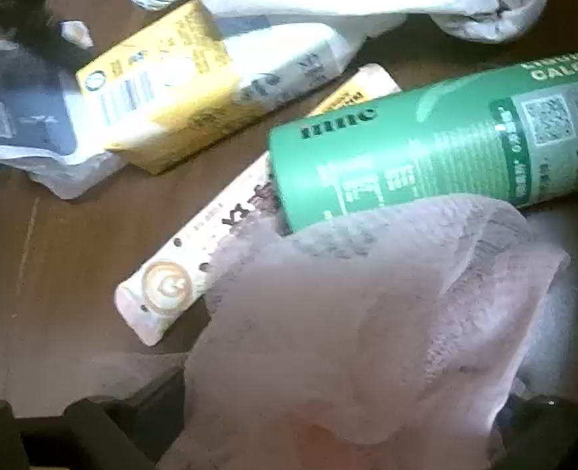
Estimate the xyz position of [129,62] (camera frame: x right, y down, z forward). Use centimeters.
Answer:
(-7.1, -7.6, 20.2)

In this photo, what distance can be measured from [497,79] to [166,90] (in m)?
0.13

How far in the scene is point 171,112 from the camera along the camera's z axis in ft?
0.63

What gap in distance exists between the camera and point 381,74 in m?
0.20

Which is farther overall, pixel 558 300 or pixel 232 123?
pixel 232 123

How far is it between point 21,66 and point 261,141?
133 mm

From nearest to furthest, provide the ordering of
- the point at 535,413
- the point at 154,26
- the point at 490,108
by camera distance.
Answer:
the point at 535,413, the point at 490,108, the point at 154,26

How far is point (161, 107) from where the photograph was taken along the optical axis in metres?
0.19

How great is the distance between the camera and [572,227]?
17.2 centimetres

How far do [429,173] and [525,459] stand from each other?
10.7cm

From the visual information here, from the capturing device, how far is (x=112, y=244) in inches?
9.07

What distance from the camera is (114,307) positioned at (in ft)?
0.74

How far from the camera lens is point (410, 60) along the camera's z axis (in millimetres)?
206

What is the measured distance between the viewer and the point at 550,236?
17.4 centimetres

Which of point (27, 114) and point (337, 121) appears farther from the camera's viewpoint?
point (27, 114)

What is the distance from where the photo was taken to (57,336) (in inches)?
9.13

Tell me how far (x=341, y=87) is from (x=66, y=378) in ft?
0.63

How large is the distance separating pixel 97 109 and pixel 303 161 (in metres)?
0.10

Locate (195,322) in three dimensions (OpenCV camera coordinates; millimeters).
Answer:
(-40, 37, 208)

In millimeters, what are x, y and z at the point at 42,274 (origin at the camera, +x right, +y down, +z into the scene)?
(-133, 19, 242)

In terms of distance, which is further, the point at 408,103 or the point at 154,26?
the point at 154,26

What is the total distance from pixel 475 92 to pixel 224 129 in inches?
4.24

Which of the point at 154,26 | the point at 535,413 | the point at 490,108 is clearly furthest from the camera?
the point at 154,26
